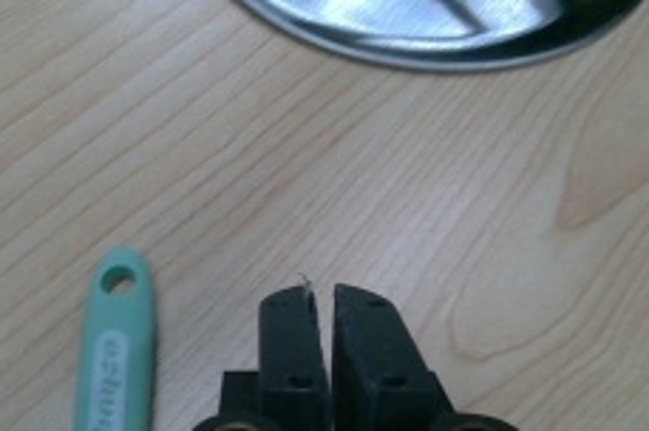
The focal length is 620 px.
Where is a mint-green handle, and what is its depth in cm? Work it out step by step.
Position in the image: (117, 389)
Edges: (76, 387), (152, 394)
Apparent span = sqrt((152 - 76)^2 + (394 - 387)^2) = 76 px
Real span ≈ 1.6 cm
Depth = focal length * real span / apparent span = 620 * 1.6 / 76 = 13.1 cm
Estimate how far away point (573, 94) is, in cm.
16.1
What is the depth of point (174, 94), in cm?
16.2
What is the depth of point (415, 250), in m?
0.143
